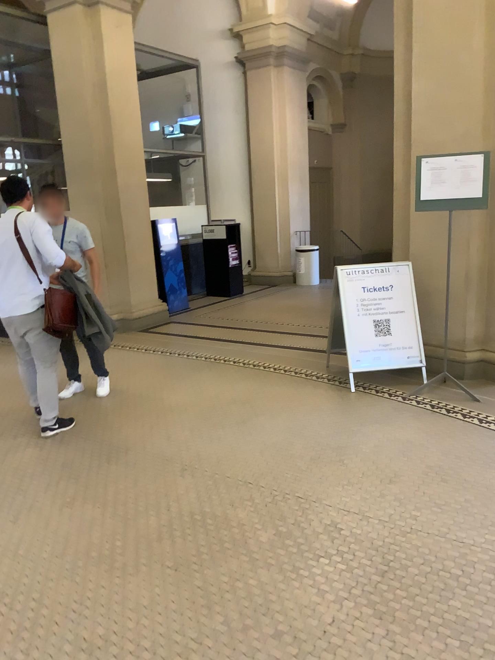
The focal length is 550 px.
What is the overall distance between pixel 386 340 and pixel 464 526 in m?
2.19

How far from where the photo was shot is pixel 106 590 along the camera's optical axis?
7.50 ft

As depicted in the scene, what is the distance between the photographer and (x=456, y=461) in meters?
3.20

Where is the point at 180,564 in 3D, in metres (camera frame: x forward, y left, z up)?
(2.43, 0.30, -1.05)

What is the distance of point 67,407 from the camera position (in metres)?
4.41

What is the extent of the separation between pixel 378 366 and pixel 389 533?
2.09 metres

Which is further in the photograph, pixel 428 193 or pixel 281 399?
pixel 281 399

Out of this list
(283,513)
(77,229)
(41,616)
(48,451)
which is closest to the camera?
(41,616)

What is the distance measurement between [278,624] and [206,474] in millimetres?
1254

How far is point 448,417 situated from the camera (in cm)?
386

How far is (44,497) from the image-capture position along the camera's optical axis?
3.07m

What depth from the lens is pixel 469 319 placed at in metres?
4.42

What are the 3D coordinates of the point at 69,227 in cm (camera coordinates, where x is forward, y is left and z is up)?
(394, 128, 73)

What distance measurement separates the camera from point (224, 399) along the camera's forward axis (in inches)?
175

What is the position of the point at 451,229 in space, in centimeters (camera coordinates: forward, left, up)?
(455, -168, 82)

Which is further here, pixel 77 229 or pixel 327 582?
pixel 77 229

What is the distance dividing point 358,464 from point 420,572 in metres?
0.98

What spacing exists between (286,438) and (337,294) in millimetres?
1639

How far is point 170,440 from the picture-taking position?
3713 mm

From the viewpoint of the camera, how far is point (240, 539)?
2.59 m

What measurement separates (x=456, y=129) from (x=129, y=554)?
3845mm

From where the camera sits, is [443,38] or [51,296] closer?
[51,296]

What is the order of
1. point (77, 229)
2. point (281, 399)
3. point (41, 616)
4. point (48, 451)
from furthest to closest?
point (281, 399) → point (77, 229) → point (48, 451) → point (41, 616)
